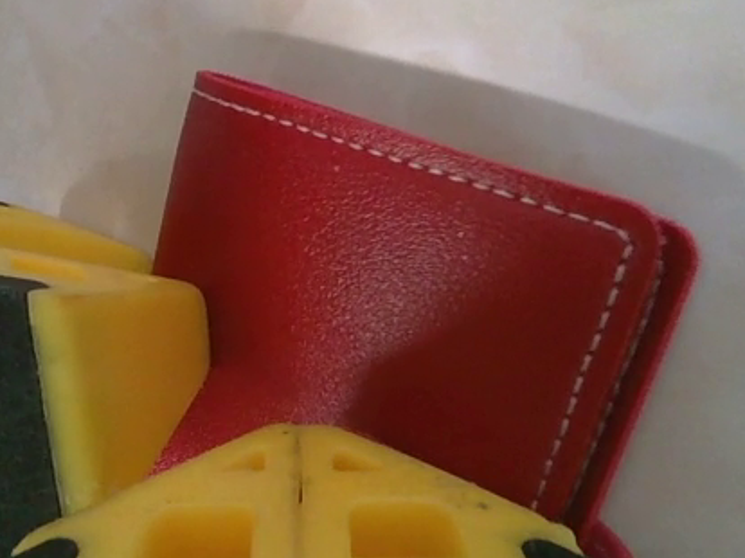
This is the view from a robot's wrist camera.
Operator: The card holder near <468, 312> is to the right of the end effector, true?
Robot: yes
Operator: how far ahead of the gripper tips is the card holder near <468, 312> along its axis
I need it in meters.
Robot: around 0.005 meters
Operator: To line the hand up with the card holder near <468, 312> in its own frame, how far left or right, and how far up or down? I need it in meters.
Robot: right by 0.021 meters; up by 0.020 meters
